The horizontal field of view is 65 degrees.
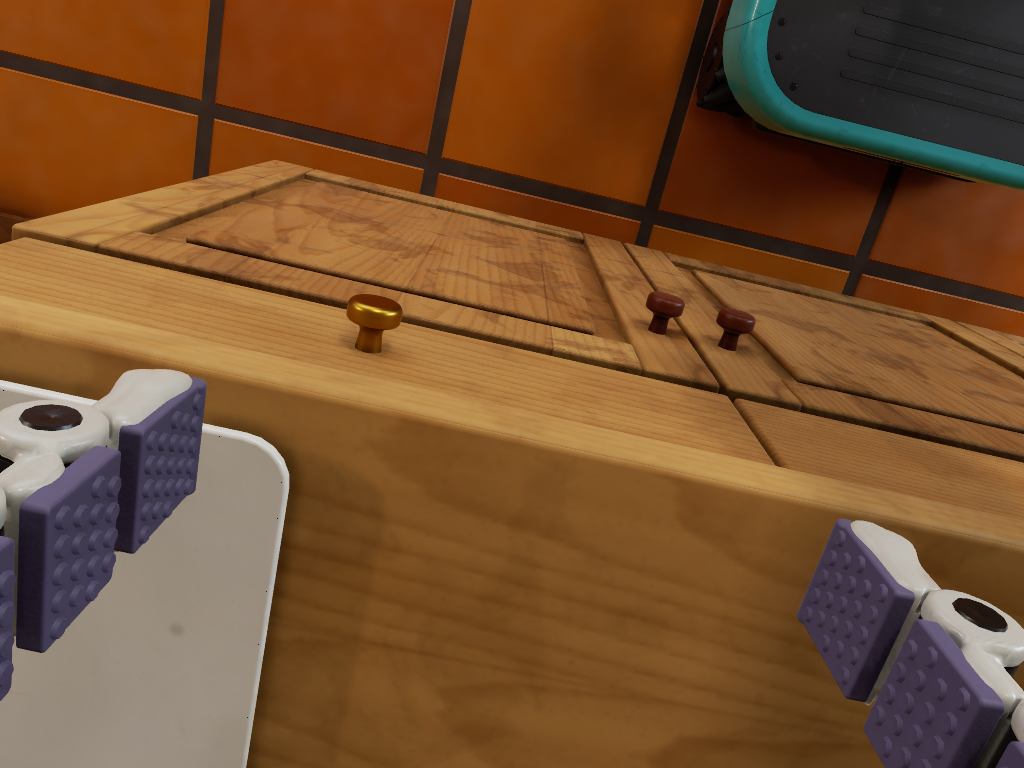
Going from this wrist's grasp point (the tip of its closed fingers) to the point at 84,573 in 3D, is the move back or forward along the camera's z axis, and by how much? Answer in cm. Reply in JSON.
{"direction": "back", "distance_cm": 3.9}

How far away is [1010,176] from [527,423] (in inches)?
33.33

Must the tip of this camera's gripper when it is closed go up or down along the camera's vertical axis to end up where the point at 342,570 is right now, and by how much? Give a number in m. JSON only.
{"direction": "down", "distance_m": 0.061}

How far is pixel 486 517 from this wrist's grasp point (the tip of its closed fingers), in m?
0.20

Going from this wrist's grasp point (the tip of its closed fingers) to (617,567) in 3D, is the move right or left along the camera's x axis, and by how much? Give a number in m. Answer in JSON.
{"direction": "right", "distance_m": 0.046}

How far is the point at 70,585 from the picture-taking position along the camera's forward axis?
10.6 cm

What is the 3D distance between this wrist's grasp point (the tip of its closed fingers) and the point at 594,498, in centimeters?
19.9

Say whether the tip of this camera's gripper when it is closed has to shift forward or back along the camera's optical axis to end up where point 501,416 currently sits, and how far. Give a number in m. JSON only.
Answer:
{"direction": "forward", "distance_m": 0.195}

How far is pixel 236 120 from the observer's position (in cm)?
113.2

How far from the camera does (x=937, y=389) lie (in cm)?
69.2

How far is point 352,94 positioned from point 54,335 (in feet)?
2.91

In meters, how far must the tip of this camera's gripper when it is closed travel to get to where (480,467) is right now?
0.19

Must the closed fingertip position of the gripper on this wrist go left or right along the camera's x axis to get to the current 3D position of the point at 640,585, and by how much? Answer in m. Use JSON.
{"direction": "right", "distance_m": 0.057}

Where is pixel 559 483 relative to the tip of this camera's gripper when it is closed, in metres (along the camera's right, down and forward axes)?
(0.019, 0.021, 0.192)

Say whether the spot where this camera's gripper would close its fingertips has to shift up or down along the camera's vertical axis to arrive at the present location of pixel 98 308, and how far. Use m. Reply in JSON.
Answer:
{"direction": "up", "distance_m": 0.060}

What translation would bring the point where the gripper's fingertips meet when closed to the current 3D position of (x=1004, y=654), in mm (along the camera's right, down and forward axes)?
(71, 17, -32)

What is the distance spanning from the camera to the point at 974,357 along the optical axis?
34.92 inches

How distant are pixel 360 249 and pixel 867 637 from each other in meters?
0.60

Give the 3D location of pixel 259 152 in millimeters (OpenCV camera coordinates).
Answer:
(-363, -333, 1145)

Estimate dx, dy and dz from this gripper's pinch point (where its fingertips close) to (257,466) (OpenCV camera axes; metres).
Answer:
(-0.103, 0.011, 0.171)
